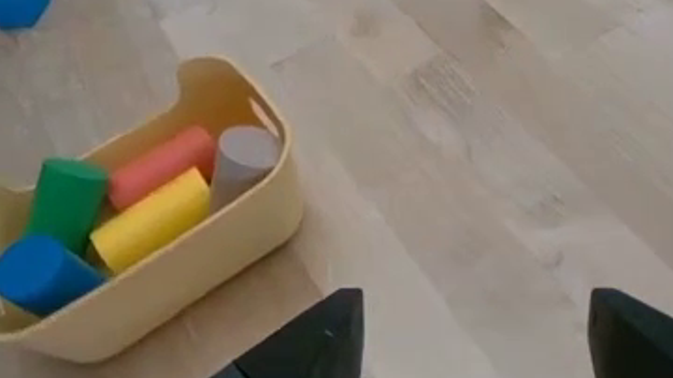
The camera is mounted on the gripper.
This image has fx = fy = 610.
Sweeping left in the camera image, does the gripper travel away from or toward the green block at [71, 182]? Toward
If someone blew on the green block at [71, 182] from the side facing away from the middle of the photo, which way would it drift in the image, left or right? Right
